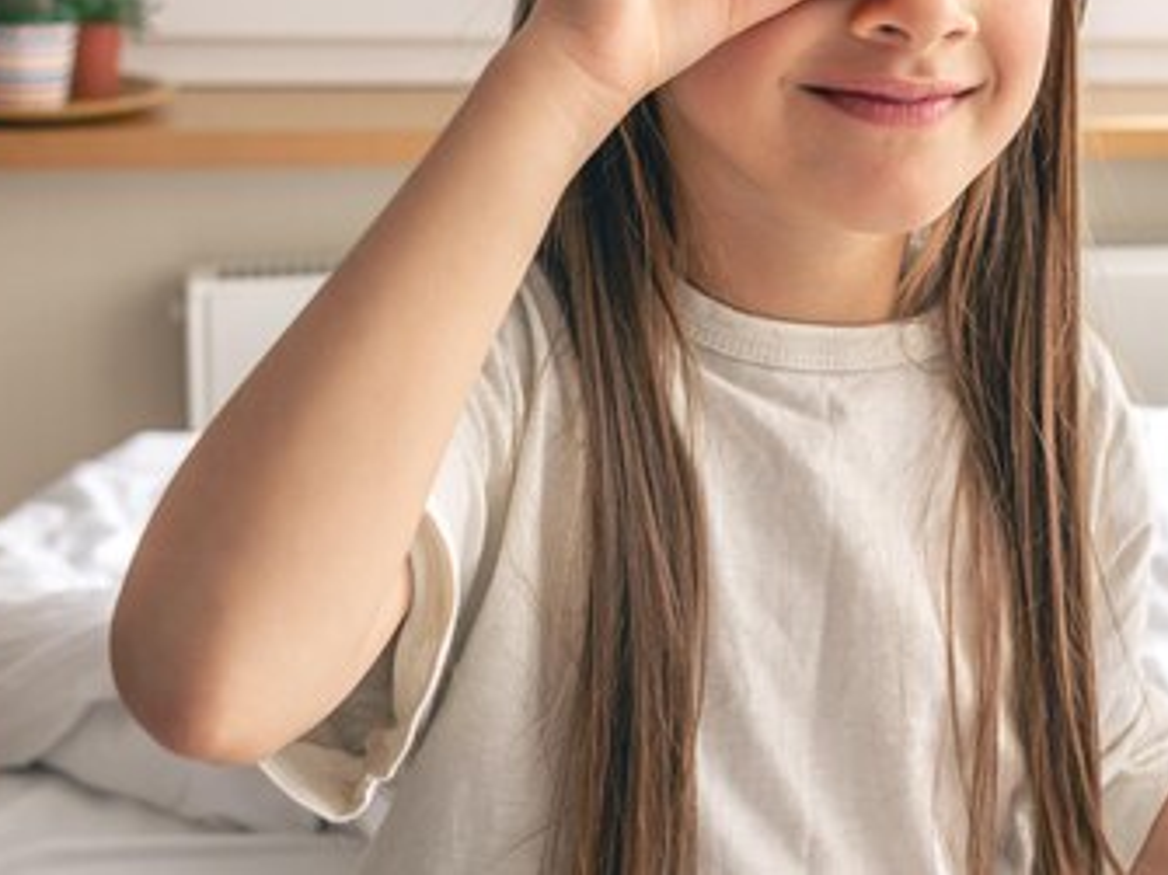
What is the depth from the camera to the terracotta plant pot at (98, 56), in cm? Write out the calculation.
Edges: (101, 21), (95, 100)
Physical span parallel to the image plane ≈ 6.5 cm
Apparent span = √((101 − 95)² + (100 − 21)²) = 79 px
Focal length ≈ 2720 px
Depth = focal length × physical span ÷ apparent span = 2720 × 6.5 ÷ 79 = 223.8 cm
